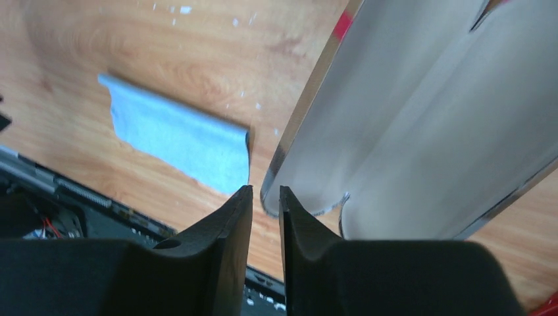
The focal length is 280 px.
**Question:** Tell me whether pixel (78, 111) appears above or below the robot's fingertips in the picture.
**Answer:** Above

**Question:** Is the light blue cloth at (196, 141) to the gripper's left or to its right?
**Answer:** left

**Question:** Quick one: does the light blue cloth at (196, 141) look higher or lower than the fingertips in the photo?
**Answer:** Higher

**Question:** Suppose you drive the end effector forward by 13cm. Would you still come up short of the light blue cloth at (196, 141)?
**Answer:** No

